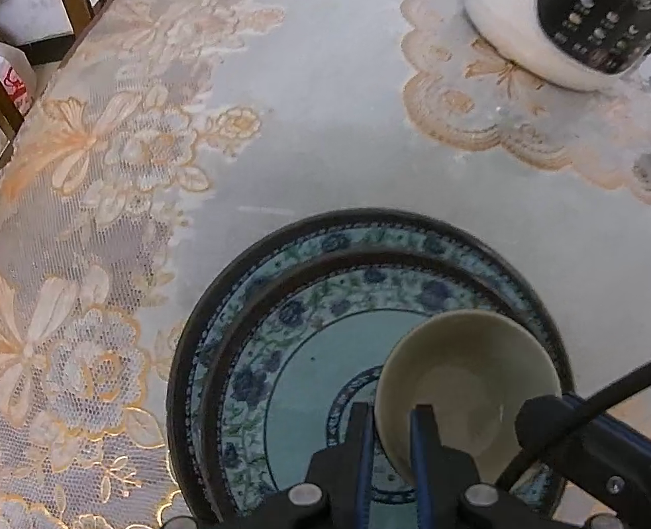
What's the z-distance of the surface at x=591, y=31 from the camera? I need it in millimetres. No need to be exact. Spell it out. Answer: two hundred five millimetres
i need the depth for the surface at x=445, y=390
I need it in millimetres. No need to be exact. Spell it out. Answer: one hundred twenty-three millimetres
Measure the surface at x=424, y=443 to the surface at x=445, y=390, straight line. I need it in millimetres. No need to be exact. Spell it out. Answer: thirty-six millimetres
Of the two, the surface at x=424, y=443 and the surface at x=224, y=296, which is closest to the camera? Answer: the surface at x=424, y=443
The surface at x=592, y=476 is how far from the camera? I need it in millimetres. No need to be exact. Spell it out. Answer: seventy-five millimetres
